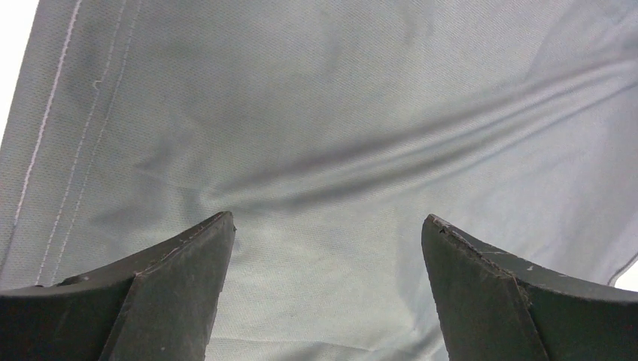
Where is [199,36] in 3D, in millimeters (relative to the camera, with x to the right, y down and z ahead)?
(-61, -70, 158)

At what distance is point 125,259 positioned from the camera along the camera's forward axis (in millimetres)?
93

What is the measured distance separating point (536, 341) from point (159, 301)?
3.56 inches

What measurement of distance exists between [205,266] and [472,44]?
8.34 inches

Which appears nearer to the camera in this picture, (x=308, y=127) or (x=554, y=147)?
(x=308, y=127)

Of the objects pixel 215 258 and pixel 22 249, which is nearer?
pixel 215 258

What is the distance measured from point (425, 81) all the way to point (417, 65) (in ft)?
0.042

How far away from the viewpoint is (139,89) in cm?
15.6

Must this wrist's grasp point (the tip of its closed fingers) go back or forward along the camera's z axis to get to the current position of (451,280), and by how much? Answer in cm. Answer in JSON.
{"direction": "back", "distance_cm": 3.7}

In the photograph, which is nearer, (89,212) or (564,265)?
(89,212)

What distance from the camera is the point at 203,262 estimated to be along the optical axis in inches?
4.57

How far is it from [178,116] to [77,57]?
0.047m

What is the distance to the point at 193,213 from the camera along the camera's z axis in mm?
184

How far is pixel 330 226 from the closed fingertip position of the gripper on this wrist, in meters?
0.072

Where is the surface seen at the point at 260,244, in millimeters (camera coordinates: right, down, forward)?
(-40, 40, 205)

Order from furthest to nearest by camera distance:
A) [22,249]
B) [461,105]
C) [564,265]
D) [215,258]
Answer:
[564,265] > [461,105] > [22,249] > [215,258]

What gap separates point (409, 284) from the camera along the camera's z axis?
26.7 cm

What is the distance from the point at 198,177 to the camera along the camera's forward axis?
17.9 centimetres

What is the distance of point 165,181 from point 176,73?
0.057 meters

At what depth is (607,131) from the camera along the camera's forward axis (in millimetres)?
300

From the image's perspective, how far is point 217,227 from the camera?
0.130 metres

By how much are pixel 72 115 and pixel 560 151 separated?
35.2 cm

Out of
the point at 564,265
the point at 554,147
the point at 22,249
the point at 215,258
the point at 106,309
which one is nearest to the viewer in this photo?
the point at 106,309

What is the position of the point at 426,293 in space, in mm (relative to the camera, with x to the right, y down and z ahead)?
(88, 97, 278)

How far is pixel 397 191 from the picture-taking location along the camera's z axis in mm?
232

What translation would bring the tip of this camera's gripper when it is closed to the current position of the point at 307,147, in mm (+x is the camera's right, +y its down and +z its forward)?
(-10, -39, 47)

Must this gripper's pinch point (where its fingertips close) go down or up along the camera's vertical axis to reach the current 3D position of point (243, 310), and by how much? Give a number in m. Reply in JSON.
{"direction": "down", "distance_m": 0.068}
